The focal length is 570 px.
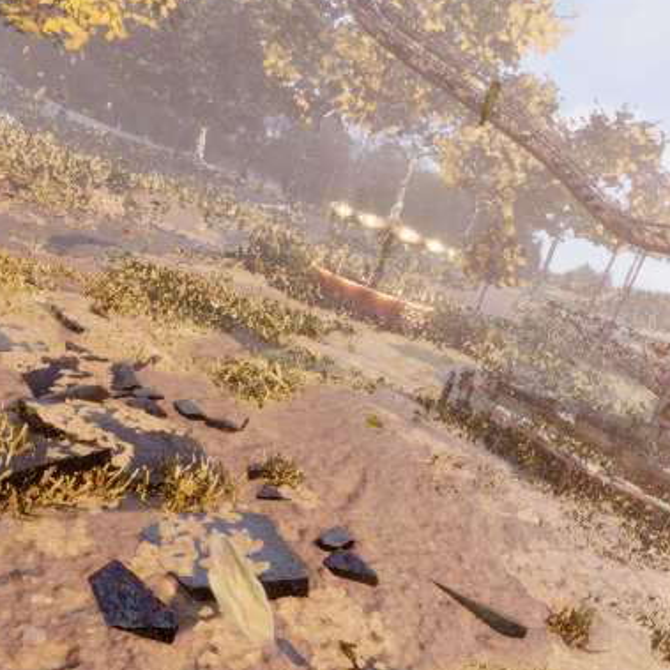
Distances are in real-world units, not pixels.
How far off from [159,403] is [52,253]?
36.9 feet

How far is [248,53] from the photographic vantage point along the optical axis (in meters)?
78.0

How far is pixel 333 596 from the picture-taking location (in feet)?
21.3

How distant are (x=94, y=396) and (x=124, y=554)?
3996 millimetres

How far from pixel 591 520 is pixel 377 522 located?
517cm

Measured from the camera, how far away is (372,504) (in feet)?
30.6

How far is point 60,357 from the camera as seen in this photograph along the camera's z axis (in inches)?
432

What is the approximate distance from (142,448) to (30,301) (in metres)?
6.68

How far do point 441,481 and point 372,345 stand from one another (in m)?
12.7

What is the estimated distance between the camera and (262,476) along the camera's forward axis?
898cm

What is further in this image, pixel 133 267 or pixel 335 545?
pixel 133 267

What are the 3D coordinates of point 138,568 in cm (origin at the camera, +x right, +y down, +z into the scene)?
(-207, 253, 612)

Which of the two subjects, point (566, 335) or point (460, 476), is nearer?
point (460, 476)

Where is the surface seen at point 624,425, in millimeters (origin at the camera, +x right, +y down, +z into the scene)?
(10906, 3403, 19795)

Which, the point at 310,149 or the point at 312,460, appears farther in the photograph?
the point at 310,149

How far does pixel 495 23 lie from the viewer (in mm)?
59208

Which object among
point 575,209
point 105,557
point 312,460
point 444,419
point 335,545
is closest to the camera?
point 105,557

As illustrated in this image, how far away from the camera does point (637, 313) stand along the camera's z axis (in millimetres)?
61077

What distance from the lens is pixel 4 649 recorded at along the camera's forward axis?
15.4ft

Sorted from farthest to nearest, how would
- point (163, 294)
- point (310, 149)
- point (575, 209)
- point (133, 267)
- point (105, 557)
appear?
point (310, 149)
point (575, 209)
point (133, 267)
point (163, 294)
point (105, 557)

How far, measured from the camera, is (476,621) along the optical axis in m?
6.89

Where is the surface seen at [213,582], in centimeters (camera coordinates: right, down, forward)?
(-38, 79, 177)

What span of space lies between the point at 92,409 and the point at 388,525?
16.0ft
